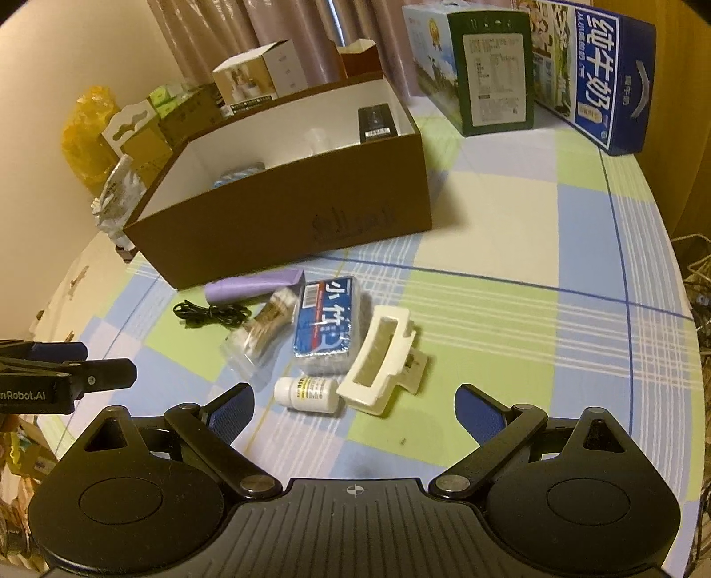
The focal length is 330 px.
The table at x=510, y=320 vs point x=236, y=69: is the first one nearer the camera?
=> Yes.
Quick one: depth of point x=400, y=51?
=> 1089 millimeters.
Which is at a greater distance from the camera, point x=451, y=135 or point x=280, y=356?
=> Point x=451, y=135.
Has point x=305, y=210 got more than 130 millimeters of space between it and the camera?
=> Yes.
